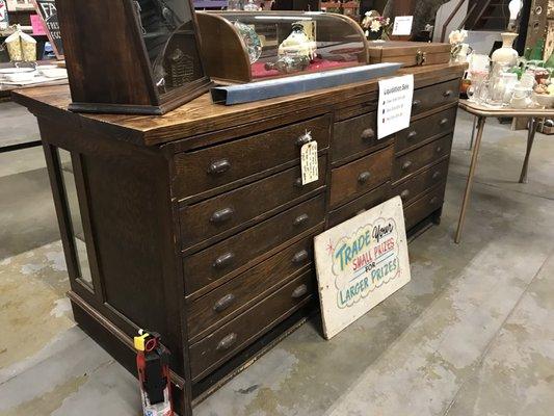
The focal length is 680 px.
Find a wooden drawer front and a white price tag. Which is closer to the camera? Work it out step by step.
Wooden drawer front: at (245, 157), depth ≈ 246.5 cm
White price tag: at (394, 105), depth ≈ 313.5 cm
Compare the depths: 246.5 < 313.5
Closer: wooden drawer front
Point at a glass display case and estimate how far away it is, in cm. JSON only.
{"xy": [278, 43], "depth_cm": 307.6}
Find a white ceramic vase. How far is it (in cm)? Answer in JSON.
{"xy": [506, 51], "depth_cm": 374.4}
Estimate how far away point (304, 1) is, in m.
4.328
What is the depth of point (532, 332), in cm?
310.8
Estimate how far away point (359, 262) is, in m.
3.153
